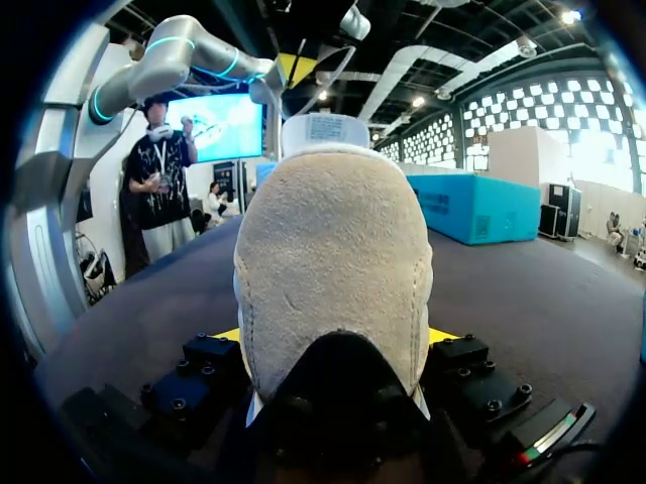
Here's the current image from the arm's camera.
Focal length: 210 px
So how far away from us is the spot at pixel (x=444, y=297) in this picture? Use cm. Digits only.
20.0
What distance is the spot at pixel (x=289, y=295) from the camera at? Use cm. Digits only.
6.3
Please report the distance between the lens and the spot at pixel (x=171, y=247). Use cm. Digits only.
104.5
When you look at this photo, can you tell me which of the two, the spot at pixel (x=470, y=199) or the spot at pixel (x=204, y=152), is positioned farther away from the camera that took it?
spot at pixel (x=204, y=152)
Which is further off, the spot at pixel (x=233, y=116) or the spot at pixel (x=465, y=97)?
spot at pixel (x=465, y=97)
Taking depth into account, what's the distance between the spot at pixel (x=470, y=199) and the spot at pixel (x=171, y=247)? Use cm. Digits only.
148.8
